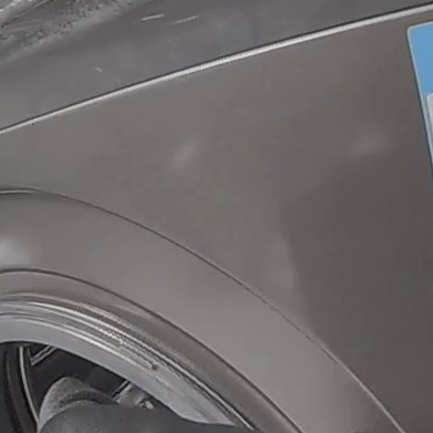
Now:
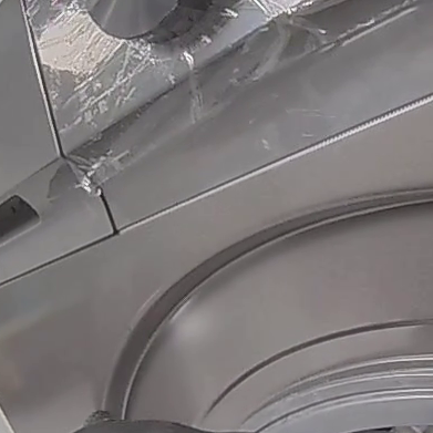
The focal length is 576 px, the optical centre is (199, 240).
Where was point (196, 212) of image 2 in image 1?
out of view
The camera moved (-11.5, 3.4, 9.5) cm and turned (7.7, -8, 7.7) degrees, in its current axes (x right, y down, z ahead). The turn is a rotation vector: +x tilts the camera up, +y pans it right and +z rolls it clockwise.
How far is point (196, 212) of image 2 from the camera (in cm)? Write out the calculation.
Same point in image 1: out of view, so can't triangulate
Depth by eye ≈ 22.1 cm
